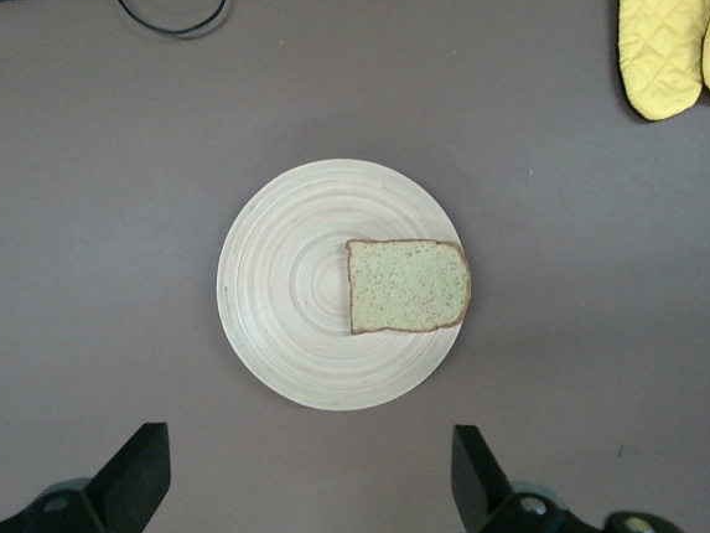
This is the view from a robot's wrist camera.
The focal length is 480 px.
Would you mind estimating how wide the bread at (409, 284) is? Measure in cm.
I'd say 14.2 centimetres.
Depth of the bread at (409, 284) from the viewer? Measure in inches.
The depth is 22.4 inches.
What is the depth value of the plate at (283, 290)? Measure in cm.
60.5 centimetres.
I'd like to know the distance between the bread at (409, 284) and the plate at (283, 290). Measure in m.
Roughly 0.158 metres.
